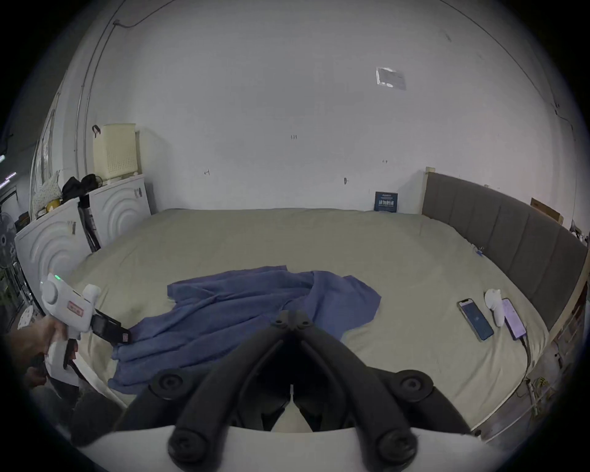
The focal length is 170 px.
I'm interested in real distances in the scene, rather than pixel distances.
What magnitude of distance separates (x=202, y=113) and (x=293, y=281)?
50.45 inches

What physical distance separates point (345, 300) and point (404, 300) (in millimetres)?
170

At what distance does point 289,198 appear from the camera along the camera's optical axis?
3.795 feet

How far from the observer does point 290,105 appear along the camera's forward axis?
90.0cm

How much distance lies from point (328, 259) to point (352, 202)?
71.6 centimetres

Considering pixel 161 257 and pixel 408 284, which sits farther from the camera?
pixel 161 257

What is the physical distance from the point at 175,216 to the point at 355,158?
126.7 cm

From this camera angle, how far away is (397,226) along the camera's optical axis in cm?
79.1

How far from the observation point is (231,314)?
12.58 inches

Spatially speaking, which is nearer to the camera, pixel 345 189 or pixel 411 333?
pixel 411 333

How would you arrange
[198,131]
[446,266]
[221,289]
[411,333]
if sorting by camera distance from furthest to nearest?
[198,131], [446,266], [221,289], [411,333]

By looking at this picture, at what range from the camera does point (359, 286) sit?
0.401 metres

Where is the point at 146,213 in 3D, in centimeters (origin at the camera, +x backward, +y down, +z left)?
(-109.9, -19.3, 123.1)

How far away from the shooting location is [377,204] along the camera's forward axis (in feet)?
3.679

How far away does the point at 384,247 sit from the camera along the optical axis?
611mm

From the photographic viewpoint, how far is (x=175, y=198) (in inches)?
47.71

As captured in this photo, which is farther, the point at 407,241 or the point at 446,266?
the point at 407,241

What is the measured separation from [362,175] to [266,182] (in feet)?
2.091

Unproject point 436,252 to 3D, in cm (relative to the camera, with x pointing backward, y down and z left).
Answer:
(-53.2, 6.3, -54.7)

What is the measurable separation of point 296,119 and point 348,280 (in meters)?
0.998

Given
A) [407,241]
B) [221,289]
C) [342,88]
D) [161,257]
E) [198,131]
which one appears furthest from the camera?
[198,131]

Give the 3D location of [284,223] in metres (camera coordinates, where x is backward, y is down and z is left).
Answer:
(-0.857, -0.063, 0.053)

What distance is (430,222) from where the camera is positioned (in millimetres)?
821
